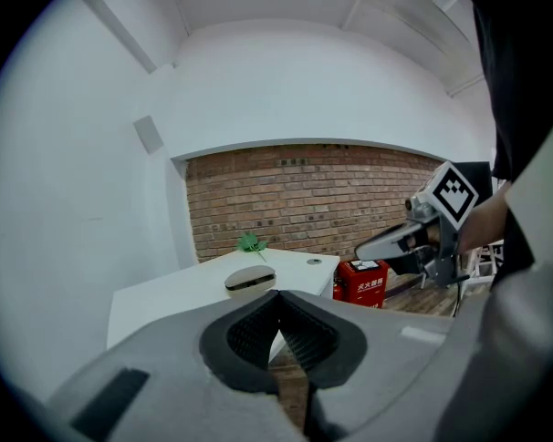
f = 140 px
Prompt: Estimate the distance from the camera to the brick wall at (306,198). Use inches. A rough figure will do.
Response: 38

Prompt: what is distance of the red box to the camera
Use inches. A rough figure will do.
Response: 32

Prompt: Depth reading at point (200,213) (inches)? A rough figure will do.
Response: 37

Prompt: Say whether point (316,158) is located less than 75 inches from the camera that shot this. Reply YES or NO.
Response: YES

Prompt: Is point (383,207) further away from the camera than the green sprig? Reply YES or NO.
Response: YES

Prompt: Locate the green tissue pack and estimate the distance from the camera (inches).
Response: Not in the image

